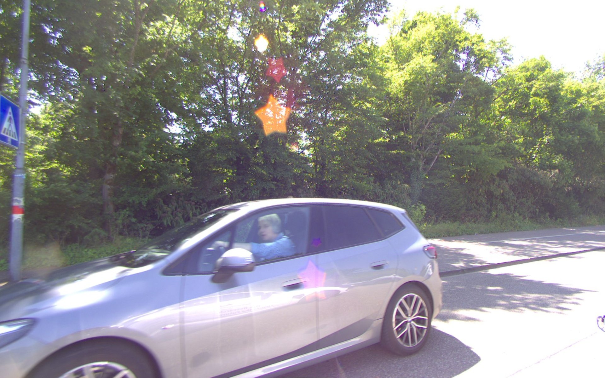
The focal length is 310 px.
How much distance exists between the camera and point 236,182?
35.6ft

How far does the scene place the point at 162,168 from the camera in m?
9.08

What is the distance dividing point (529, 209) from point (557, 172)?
2.84 m

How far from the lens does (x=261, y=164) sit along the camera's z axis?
11465 mm

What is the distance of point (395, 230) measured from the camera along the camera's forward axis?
3385 mm

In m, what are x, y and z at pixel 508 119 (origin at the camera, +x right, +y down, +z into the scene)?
(15.11, -5.08, 22.98)

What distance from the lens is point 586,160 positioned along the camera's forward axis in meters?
21.7

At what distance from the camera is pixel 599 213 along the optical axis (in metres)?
23.6

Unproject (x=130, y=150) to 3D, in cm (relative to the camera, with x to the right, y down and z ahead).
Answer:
(-464, -106, 827)

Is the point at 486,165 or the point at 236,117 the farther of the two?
the point at 486,165

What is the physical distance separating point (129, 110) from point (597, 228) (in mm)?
22862

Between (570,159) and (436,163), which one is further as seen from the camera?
(570,159)

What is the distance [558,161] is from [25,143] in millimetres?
26425

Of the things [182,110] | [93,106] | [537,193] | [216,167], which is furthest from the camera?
[537,193]

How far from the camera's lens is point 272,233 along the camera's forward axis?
4.09m

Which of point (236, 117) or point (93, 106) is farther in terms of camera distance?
point (236, 117)

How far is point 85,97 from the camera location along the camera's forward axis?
7962 millimetres

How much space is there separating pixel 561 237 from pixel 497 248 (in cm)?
526

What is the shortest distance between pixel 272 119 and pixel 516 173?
16.5m

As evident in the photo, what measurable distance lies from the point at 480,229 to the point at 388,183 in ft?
15.9

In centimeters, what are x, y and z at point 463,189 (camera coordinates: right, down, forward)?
(916, -12, 1786)

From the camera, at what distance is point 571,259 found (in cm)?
836

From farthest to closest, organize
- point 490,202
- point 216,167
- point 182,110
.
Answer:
point 490,202 → point 216,167 → point 182,110
